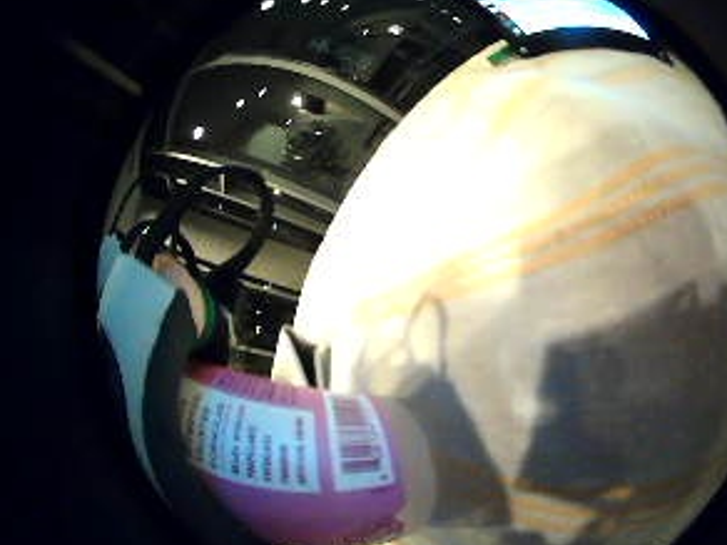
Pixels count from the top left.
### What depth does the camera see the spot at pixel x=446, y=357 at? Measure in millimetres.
About 57 mm

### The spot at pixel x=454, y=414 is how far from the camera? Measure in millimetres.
About 45 mm

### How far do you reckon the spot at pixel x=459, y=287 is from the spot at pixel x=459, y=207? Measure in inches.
About 1.5 in

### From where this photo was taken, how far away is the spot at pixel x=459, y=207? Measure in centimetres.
About 7.6 cm

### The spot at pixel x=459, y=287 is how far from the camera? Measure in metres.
About 0.063 m

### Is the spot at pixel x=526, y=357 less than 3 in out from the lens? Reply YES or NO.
YES

